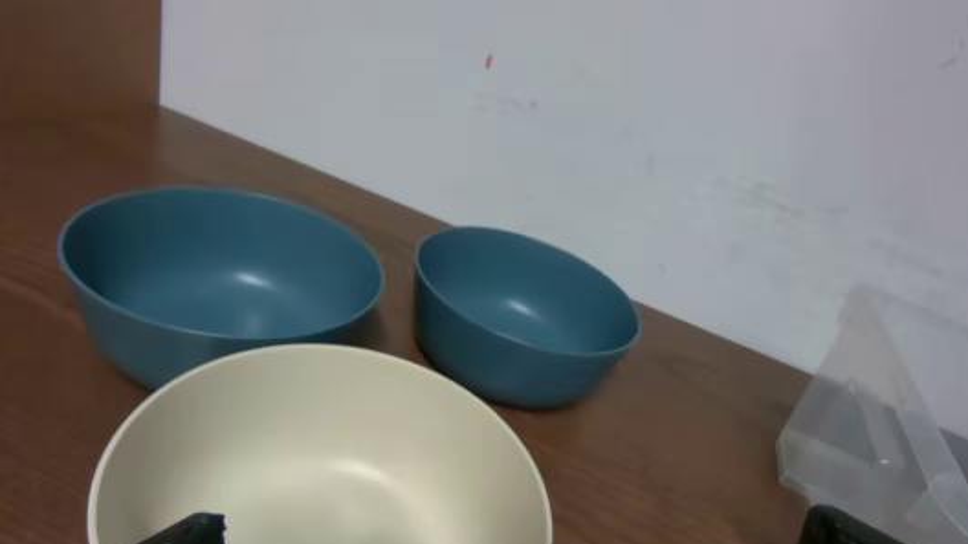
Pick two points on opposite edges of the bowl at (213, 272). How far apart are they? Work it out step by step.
True span: about 16.0 cm
Edges: (80, 304), (360, 238)
Apparent span = sqrt((360 - 80)^2 + (304 - 238)^2) = 288 px
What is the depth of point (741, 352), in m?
0.590
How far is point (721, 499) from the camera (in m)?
0.392
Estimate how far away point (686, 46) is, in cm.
49.9
